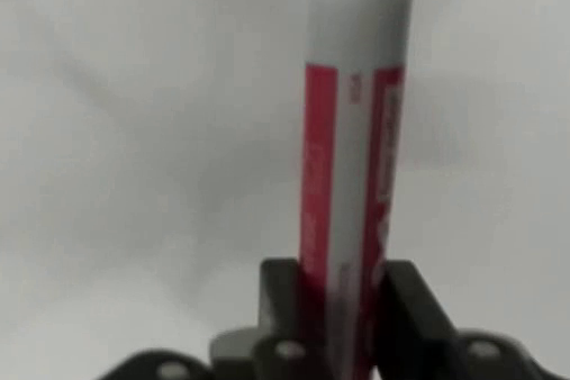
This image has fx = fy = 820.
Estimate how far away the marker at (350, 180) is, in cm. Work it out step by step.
Physical span ≈ 1.7 cm
Endpoints: (301, 177), (392, 183)
Span in pixels = √((392 - 301)² + (183 - 177)²) = 91 px
Distance = focal length · physical span / span in pixels = 820 · 1.7 / 91 = 15.3 cm
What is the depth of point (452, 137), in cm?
28.4
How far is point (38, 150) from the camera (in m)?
0.309
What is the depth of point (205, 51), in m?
0.282
